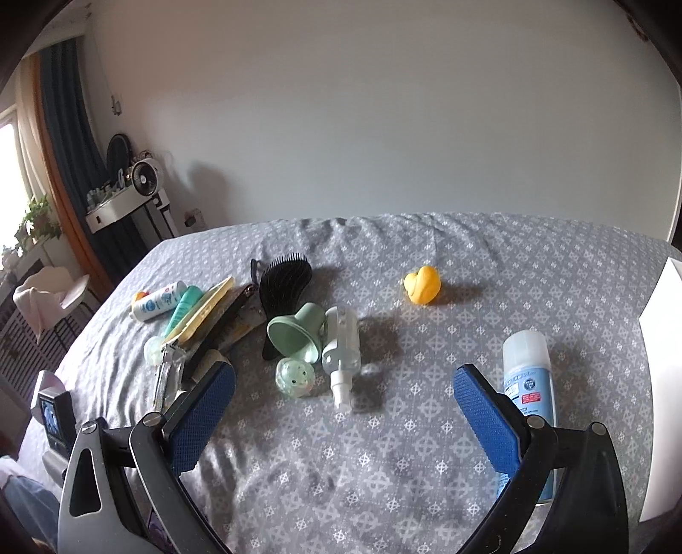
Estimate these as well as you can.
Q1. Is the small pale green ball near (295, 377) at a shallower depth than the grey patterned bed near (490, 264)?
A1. Yes

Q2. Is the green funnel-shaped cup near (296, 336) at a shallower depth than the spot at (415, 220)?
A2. Yes

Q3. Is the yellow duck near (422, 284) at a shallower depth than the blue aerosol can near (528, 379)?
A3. No

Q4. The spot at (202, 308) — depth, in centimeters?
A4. It's about 32.1 centimeters away.

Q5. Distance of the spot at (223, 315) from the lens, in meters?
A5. 0.323 meters or so.

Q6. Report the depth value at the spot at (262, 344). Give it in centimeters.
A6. Close to 30.1 centimeters.

